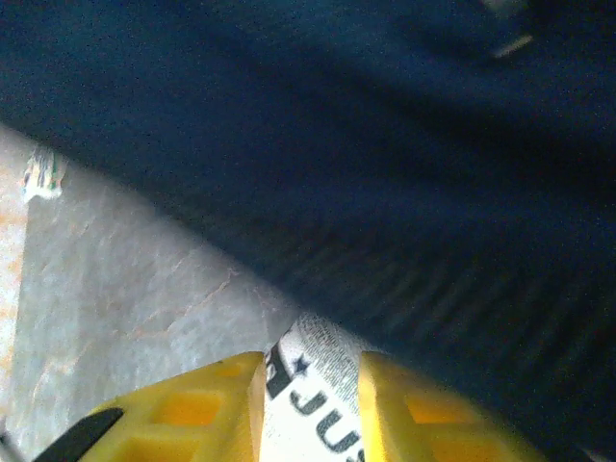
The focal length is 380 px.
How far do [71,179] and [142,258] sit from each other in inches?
7.60

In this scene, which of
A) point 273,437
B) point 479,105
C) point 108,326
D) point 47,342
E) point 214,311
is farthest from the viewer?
point 47,342

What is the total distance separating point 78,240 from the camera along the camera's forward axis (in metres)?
0.40

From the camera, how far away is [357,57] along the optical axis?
159 millimetres

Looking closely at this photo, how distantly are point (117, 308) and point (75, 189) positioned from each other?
0.558ft

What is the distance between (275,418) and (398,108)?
13.6cm

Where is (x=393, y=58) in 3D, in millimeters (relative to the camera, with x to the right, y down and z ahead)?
(33, -69, 152)

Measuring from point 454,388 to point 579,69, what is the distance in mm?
115

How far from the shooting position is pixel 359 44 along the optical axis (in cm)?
15.8

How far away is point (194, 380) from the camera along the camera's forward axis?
2.92 inches

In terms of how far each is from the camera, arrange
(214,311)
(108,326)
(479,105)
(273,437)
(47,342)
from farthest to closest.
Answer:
(47,342) > (108,326) > (214,311) > (273,437) > (479,105)

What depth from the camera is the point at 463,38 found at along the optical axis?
0.462 feet

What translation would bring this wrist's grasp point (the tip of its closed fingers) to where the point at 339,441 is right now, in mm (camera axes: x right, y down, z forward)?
(10, 46, 48)

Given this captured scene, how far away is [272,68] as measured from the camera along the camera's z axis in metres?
0.17

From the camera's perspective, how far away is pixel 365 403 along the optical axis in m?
0.08

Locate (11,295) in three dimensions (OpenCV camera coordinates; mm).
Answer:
(-458, 102, 567)

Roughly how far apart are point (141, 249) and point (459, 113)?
26.7cm

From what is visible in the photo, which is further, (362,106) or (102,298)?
(102,298)

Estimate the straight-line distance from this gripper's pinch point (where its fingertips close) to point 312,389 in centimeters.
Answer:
6.0

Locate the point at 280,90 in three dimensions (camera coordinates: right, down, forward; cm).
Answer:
(-1.4, -6.3, 17.3)

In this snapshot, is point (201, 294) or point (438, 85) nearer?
point (438, 85)

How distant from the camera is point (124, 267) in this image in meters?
0.33

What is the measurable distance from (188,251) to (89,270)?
17.2cm

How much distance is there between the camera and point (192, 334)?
0.26 meters

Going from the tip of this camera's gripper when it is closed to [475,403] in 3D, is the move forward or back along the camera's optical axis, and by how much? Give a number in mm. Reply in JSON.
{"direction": "back", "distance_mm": 27}

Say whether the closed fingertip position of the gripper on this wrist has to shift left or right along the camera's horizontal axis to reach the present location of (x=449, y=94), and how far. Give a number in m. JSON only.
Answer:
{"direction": "right", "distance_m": 0.051}
